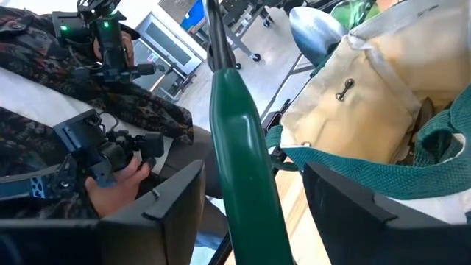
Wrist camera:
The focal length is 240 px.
- How much more must the gripper move forward for its fingers to be level with the silver blade seen at column 316, row 26?
- 16.0 centimeters
- What planar move lines the claw up with the silver blade seen at column 316, row 26, no forward motion?
- 7.0 centimeters to the right, 6.9 centimeters up
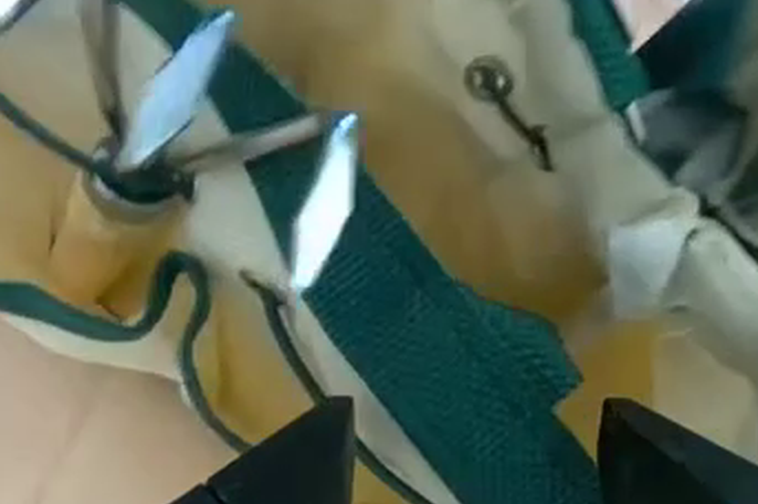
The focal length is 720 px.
- How much more must the gripper move forward for its fingers to be level with the silver fork seen at column 171, row 109?
- 1.1 centimeters
- What planar move lines the claw up with the silver fork seen at column 171, row 109, no forward motion?
- 4.5 centimeters to the left, 4.6 centimeters up
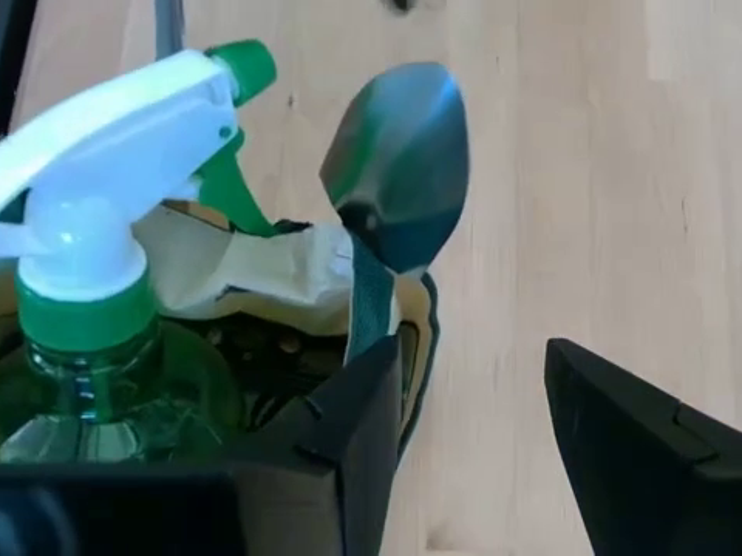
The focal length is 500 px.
- How much more must the gripper move forward for its fingers to be level with the green spray bottle seen at column 87, row 309?
- 1.5 centimeters
- What planar move lines the claw up with the green spray bottle seen at column 87, row 309, no forward motion?
- 9.5 centimeters to the left, 0.5 centimeters up
